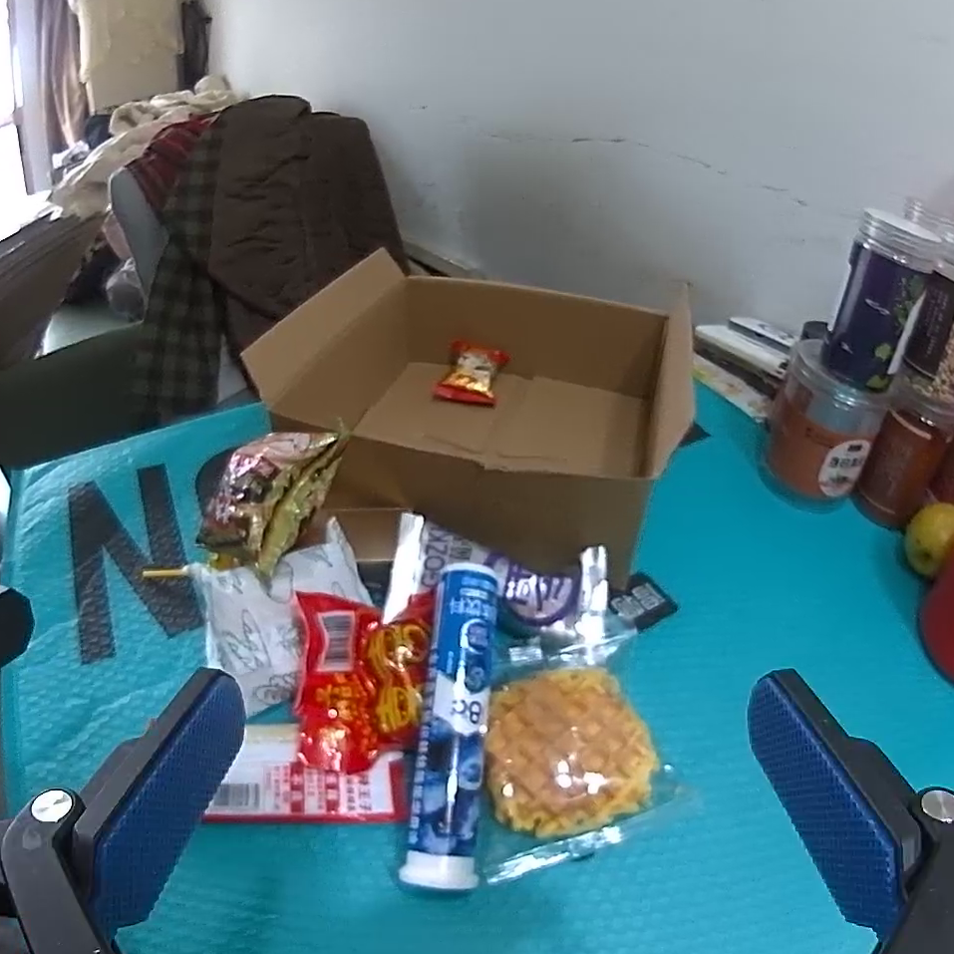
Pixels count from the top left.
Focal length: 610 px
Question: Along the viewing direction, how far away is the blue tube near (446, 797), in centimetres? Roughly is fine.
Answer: 23 centimetres

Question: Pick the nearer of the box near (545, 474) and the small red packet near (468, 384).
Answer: The box

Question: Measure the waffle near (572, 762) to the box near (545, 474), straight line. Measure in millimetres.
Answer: 145 millimetres

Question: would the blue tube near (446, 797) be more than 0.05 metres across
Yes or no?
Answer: No

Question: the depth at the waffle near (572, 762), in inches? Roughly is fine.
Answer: 10 inches

